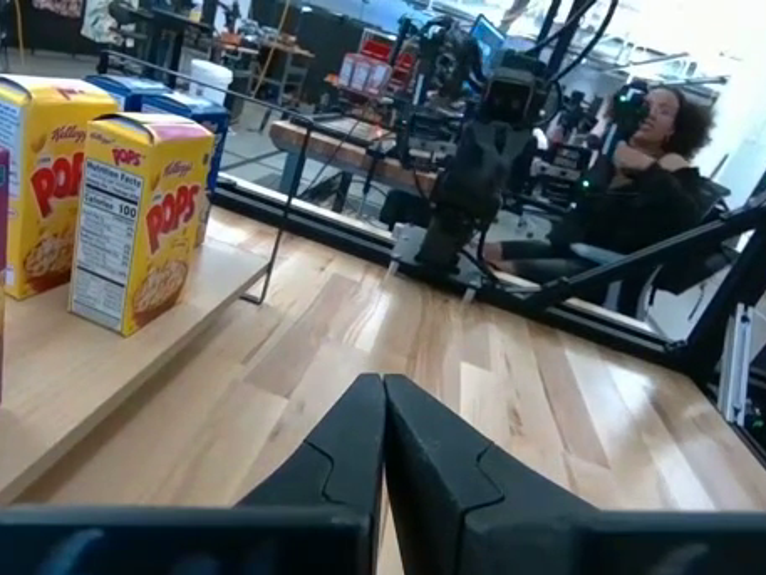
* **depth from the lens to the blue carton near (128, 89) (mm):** 405
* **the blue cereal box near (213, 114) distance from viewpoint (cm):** 43.8
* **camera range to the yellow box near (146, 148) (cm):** 28.8
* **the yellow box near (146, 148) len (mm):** 130
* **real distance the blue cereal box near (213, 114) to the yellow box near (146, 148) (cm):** 16.6
